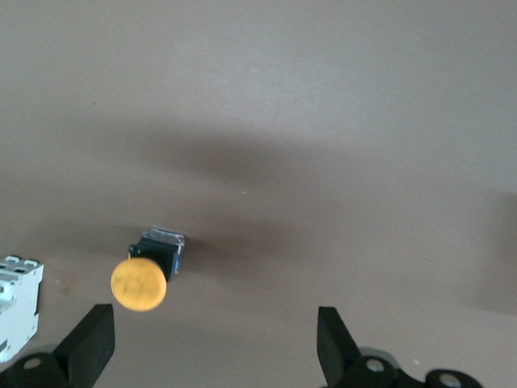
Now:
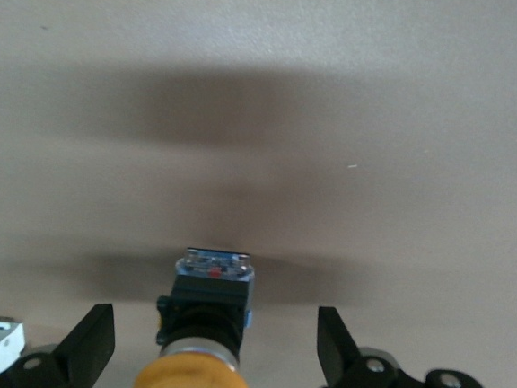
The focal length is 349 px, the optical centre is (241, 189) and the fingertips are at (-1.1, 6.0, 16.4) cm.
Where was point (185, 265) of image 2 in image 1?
[147, 234]
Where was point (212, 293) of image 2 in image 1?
[158, 247]
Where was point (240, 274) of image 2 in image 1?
[176, 242]
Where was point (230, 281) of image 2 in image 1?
[169, 244]
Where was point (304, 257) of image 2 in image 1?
[214, 240]
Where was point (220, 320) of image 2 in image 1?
[160, 257]
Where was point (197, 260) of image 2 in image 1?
[154, 233]
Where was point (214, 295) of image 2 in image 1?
[159, 248]
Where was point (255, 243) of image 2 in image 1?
[188, 229]
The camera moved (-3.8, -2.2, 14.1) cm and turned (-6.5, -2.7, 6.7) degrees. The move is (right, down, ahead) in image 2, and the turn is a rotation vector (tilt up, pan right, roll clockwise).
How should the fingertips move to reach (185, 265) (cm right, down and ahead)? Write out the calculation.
Match in image 1: (147, 234)
Lens distortion: small
Corrected for the turn = (147, 234) rotated by (6.5, 2.7, -6.7) degrees = (169, 203)
Shift in y = 203 - 265 = -62 px
Pixels from centre = 203 - 189 = 14 px
Depth = (focal length * move down - pixels from centre * move ahead) / shift = (349 * (-2.2) - 14 * 14.1) / (-62) = (-767.8 - 197.4) / (-62) = -965.2 / (-62) = 15.6 cm
Right of the camera = (x - centre x) * depth / focal length = (185 - 241) * 15.6 / 349 = -2.5 cm
Down from the camera = (y - centre y) * depth / focal length = (265 - 189) * 15.6 / 349 = 3.4 cm
Offset = (right, down, depth) - fingertips = (-2.5, 3.4, 15.6) - (-1.1, 6.0, 16.4) = (-1.4, -2.6, -0.8) cm
If I closed now, would that point be between the fingertips? no
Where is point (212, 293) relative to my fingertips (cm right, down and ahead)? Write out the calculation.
Match in image 1: (158, 247)
Lens distortion: small
Corrected for the turn = (158, 247) rotated by (6.5, 2.7, -6.7) degrees = (181, 215)
Shift in y = 215 - 293 = -78 px
Pixels from centre = 215 - 189 = 26 px
Depth = (focal length * move down - pixels from centre * move ahead) / shift = (349 * (-2.2) - 26 * 14.1) / (-78) = (-767.8 - 366.6) / (-78) = -1134.4 / (-78) = 14.5 cm
Right of the camera = (x - centre x) * depth / focal length = (212 - 241) * 14.5 / 349 = -1.2 cm
Down from the camera = (y - centre y) * depth / focal length = (293 - 189) * 14.5 / 349 = 4.3 cm
Offset = (right, down, depth) - fingertips = (-1.2, 4.3, 14.5) - (-1.1, 6.0, 16.4) = (-0.1, -1.7, -1.9) cm
If I closed now, would that point be between the fingertips? maybe
